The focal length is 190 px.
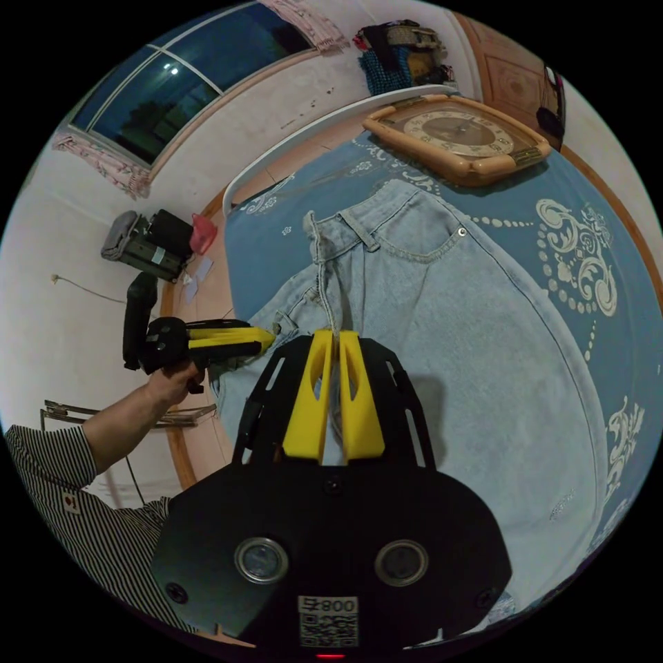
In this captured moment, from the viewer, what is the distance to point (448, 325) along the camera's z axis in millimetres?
236

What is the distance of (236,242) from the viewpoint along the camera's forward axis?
0.51 meters

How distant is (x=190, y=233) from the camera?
2.08 m

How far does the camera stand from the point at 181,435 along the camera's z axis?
1462mm

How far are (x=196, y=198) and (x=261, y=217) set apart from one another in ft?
9.26

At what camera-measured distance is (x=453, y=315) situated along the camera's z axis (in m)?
0.23

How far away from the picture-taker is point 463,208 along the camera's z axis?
0.878 ft

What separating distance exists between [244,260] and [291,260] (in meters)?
0.17

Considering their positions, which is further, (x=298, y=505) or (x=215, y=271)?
(x=215, y=271)

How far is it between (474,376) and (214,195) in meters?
3.42

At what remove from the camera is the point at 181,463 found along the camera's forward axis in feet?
4.37

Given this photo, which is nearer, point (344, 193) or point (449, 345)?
point (449, 345)

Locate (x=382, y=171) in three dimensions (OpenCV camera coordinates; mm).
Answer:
(120, -398, 355)

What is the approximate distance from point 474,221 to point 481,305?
0.18 metres

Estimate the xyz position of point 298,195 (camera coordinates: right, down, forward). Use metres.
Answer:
(-0.095, -0.392, 0.446)

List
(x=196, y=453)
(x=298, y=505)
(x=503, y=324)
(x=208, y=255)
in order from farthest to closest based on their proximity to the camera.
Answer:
(x=208, y=255) > (x=196, y=453) > (x=503, y=324) > (x=298, y=505)

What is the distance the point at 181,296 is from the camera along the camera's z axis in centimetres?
207.7

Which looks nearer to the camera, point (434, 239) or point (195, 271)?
point (434, 239)

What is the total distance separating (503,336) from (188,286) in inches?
111.27

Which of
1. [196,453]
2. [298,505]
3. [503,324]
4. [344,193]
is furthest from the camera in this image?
[196,453]

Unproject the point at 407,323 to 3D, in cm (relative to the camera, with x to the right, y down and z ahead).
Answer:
(10.6, -1.9, 26.0)

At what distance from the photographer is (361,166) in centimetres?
38.4

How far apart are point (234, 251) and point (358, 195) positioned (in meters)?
0.39
